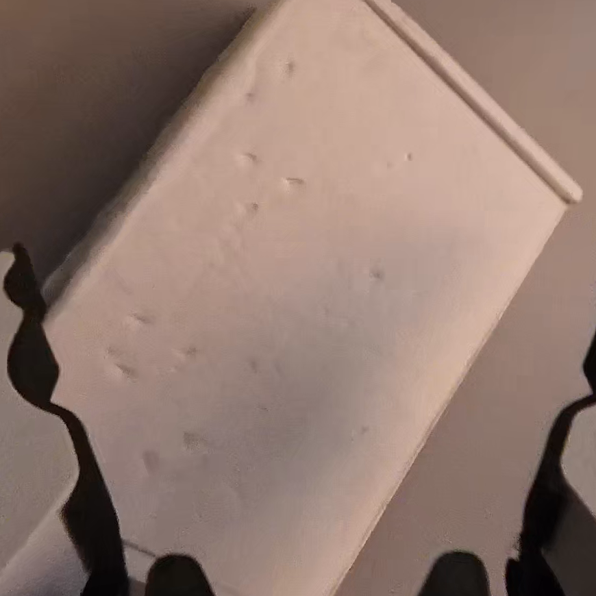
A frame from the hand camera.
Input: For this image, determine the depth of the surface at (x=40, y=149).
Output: ~16.8 cm
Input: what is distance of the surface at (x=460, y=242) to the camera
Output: ~15.7 cm
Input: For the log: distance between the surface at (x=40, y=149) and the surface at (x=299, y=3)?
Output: ~8.9 cm
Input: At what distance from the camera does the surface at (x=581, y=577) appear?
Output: ~6.6 cm
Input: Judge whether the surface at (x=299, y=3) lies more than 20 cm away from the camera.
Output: no
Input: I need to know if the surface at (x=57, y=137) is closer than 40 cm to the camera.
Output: yes
